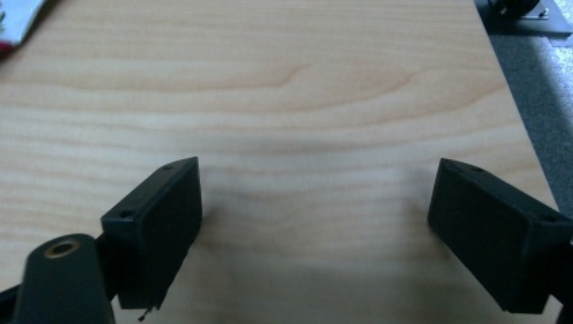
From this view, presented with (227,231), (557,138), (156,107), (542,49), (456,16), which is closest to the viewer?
(227,231)

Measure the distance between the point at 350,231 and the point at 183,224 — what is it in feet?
0.19

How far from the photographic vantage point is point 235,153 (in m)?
0.12

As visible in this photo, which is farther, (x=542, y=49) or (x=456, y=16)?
(x=542, y=49)

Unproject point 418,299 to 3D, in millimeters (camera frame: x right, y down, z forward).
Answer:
(43, 45, 95)

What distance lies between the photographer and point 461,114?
128 mm

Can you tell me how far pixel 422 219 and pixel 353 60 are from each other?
0.262 feet

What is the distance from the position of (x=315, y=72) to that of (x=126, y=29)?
0.10 metres

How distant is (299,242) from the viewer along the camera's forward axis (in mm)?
103

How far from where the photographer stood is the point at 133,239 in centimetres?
6.1

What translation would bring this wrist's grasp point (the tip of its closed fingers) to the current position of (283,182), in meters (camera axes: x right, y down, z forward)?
(-0.010, 0.002, 0.000)

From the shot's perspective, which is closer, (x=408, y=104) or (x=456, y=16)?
(x=408, y=104)

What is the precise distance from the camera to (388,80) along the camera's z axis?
0.14m

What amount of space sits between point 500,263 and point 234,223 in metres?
0.08

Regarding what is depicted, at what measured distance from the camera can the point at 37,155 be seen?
4.60 inches

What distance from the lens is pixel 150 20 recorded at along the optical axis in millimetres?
154

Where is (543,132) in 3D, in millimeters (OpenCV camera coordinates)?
(733, -82, 829)

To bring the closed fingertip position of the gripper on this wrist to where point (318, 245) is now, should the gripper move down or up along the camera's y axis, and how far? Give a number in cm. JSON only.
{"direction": "down", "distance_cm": 2.3}

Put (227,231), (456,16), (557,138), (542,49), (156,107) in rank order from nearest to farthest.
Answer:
(227,231)
(156,107)
(456,16)
(557,138)
(542,49)

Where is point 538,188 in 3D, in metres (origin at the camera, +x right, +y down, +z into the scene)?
(0.097, 0.010, 0.112)

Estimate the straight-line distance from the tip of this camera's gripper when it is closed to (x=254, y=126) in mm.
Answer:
32

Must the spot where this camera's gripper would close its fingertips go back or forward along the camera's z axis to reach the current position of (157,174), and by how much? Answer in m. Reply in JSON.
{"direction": "back", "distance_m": 0.032}

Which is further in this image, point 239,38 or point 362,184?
point 239,38

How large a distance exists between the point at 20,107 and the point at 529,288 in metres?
0.19

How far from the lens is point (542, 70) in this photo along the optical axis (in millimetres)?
934

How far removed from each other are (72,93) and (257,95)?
0.08m

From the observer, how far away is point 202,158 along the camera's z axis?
116 millimetres
